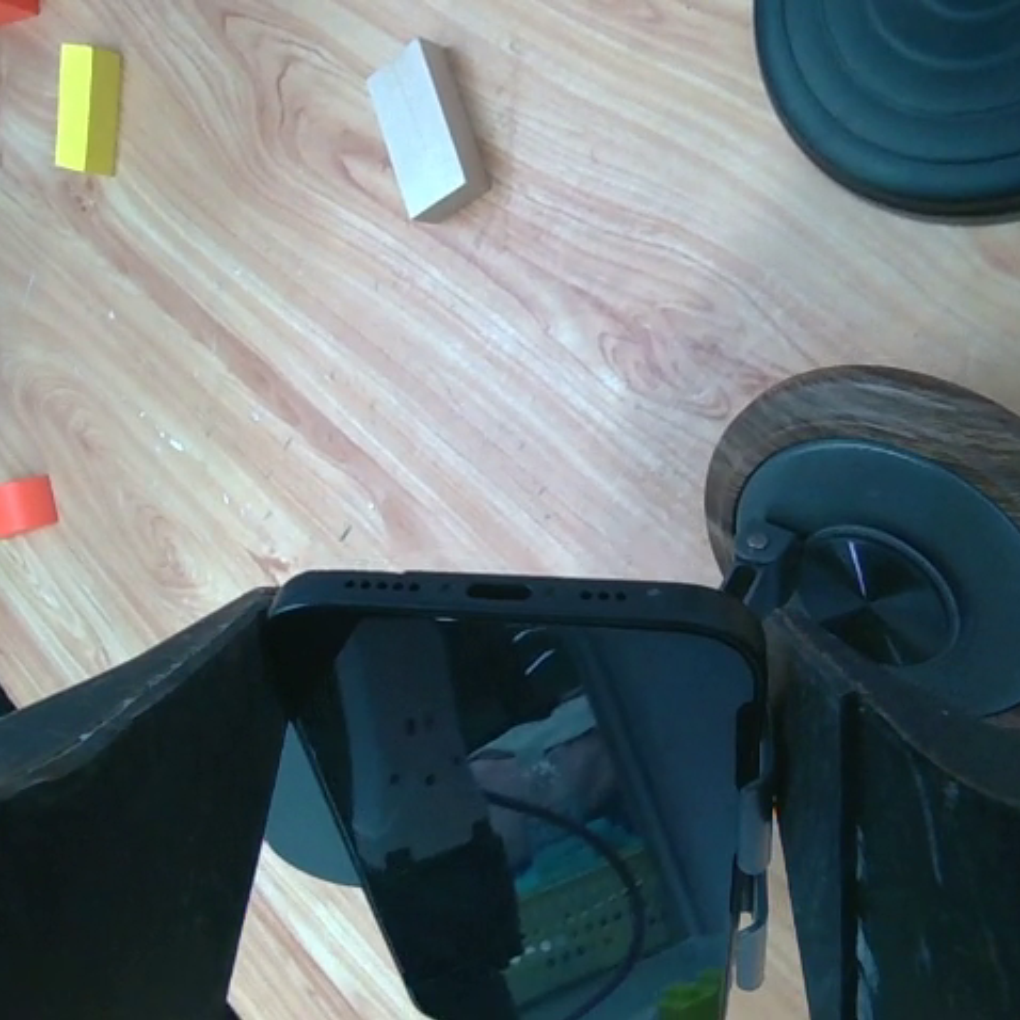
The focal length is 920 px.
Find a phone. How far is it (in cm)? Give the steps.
Pixel: (530, 713)
Opposite edges: (323, 797), (762, 797)
Apparent size = 762 − 323 = 439 px
Actual size ≈ 6.5 cm
Distance = focal length × actual size / apparent size = 920 × 6.5 / 439 = 13.6 cm
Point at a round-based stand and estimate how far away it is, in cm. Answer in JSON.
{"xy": [976, 107], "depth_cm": 19.9}
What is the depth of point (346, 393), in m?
0.334
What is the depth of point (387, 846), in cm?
14.0
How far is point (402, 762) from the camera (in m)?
0.134
